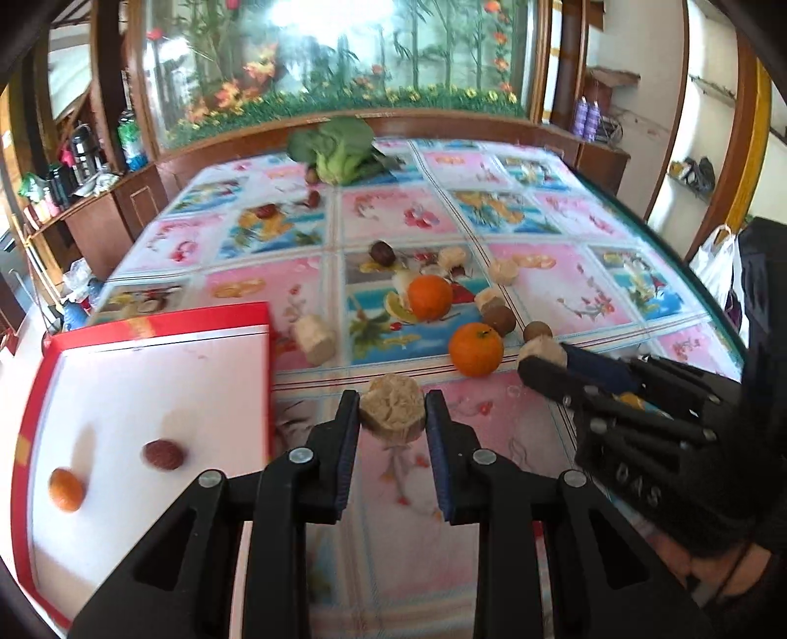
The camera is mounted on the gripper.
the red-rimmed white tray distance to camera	7.2 inches.
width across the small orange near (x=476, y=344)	1.4 inches.
